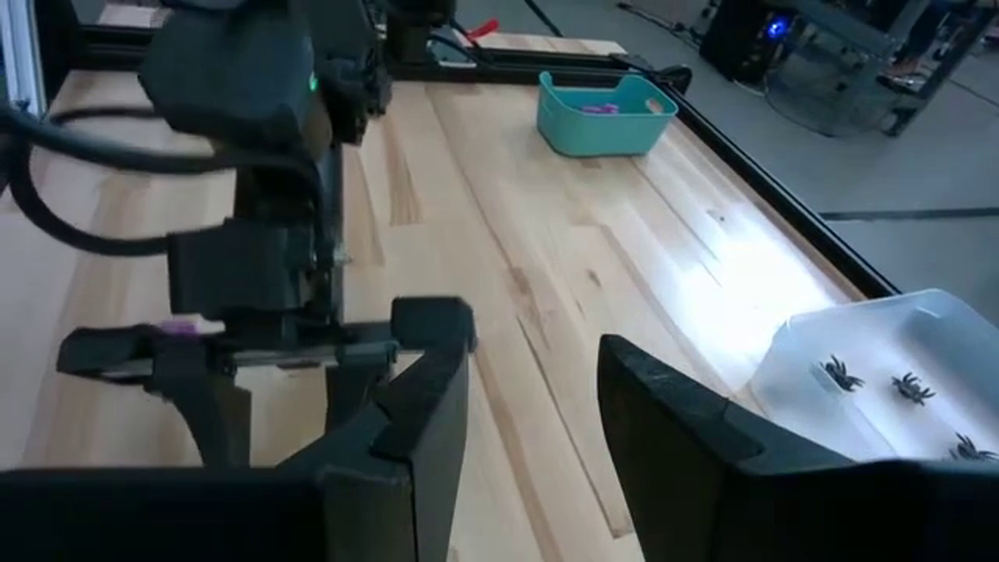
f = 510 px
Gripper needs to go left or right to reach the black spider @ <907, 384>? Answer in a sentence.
Pretty sure it's right.
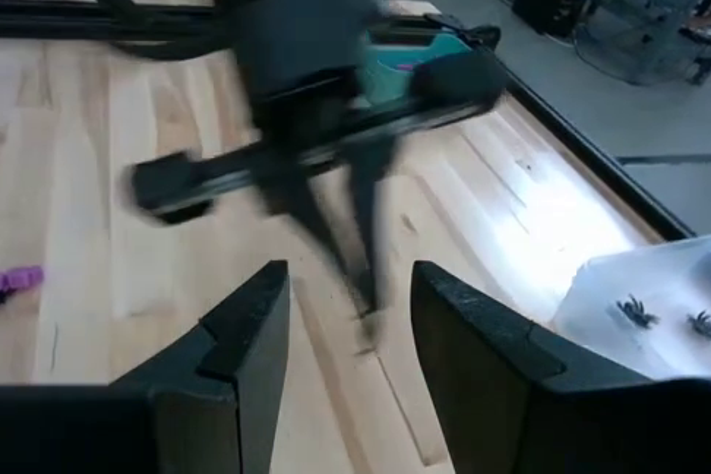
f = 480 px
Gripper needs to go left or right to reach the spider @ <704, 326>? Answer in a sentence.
Pretty sure it's right.
